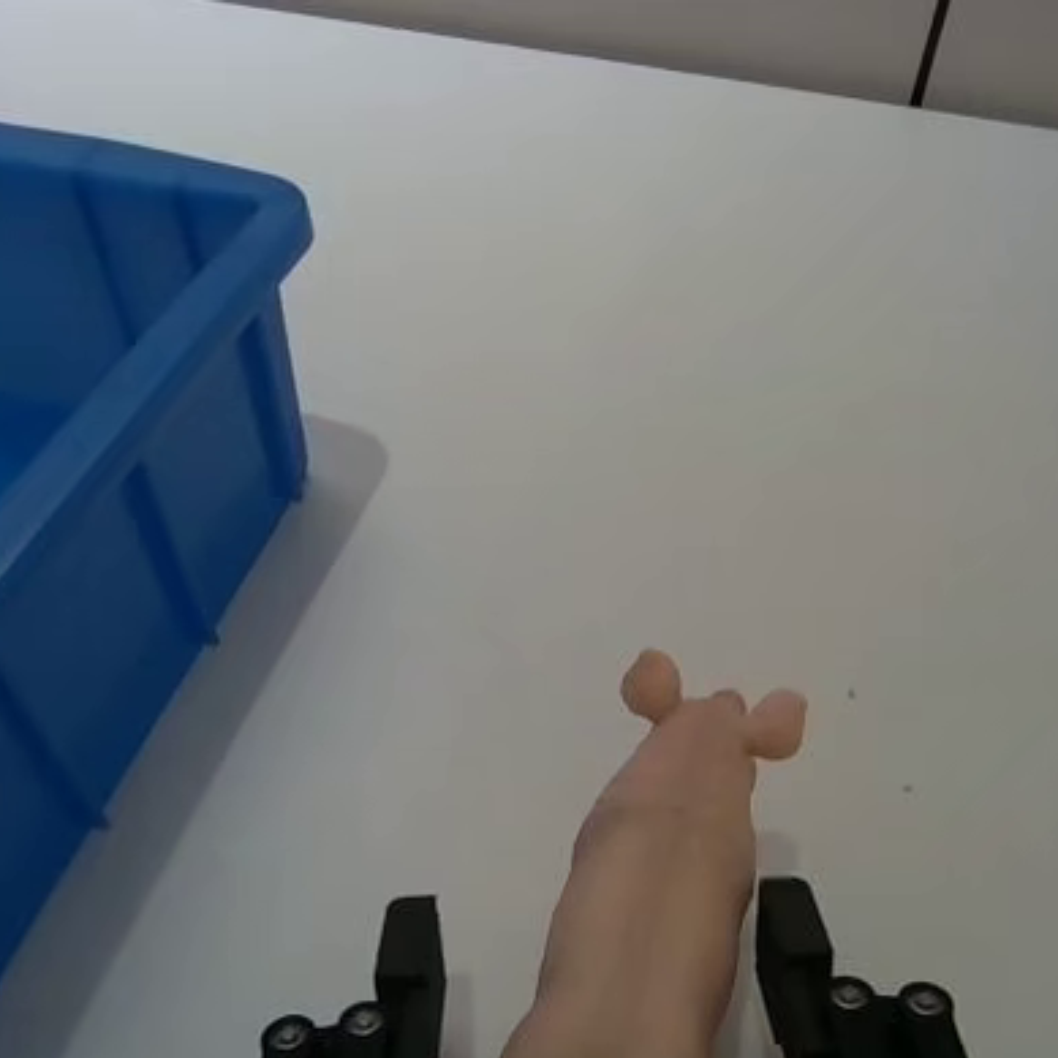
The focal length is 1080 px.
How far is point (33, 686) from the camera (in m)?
0.173
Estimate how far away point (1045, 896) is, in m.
0.205
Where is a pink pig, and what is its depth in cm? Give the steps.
Location: (667, 817)
Edges: (560, 900), (737, 953)
Size in the image = √((737 - 560)² + (953 - 900)²) = 185 px
Real size ≈ 2.6 cm
Depth = focal length × real size / size in the image = 1080 × 2.6 / 185 = 15.2 cm
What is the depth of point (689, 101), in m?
0.403
